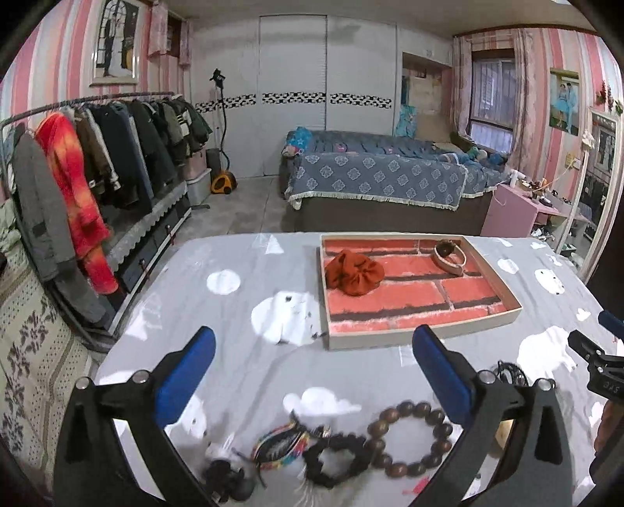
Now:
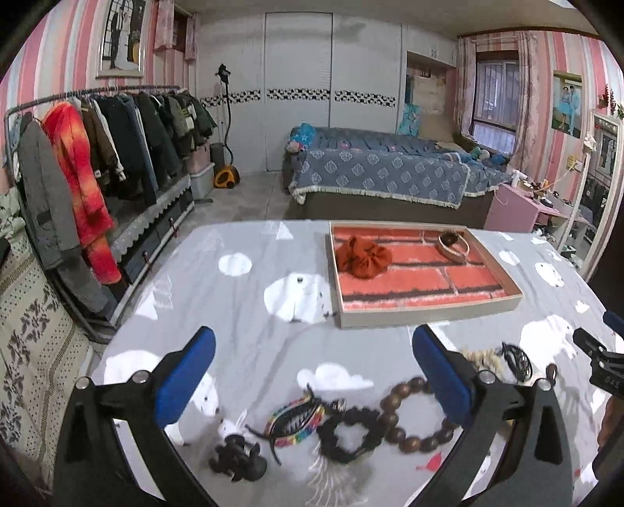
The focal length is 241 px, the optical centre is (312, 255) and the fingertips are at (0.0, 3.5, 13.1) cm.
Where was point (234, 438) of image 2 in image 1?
[221, 463]
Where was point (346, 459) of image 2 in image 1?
[331, 483]
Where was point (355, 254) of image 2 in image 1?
[344, 270]
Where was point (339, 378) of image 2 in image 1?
[325, 403]
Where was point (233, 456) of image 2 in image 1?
[222, 475]
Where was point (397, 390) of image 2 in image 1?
[384, 416]
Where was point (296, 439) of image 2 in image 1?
[281, 464]
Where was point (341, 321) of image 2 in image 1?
[330, 343]
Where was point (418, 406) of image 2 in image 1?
[406, 432]
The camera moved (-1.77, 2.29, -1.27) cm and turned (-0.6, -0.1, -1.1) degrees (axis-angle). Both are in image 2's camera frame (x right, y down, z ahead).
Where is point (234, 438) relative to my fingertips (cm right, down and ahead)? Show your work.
In image 1: (221, 463)
Lens distortion: too large to triangulate
Depth ~ 15.3 cm
Right of the camera ~ -6.7 cm
Down from the camera ~ 15.6 cm
Offset = (right, down, depth) - fingertips = (-6.7, 15.6, 15.3) - (0.0, 3.5, 13.1) = (-6.7, 12.1, 2.2) cm
Would closing now pinch that exact spot? no
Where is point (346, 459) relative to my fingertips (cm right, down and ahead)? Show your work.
In image 1: (331, 483)
Lens distortion: too large to triangulate
Depth ~ 15.8 cm
Right of the camera ~ 3.0 cm
Down from the camera ~ 18.4 cm
Offset = (right, down, depth) - fingertips = (3.0, 18.4, 15.8) - (0.0, 3.5, 13.1) = (3.0, 14.9, 2.7) cm
Would closing now pinch that exact spot? no
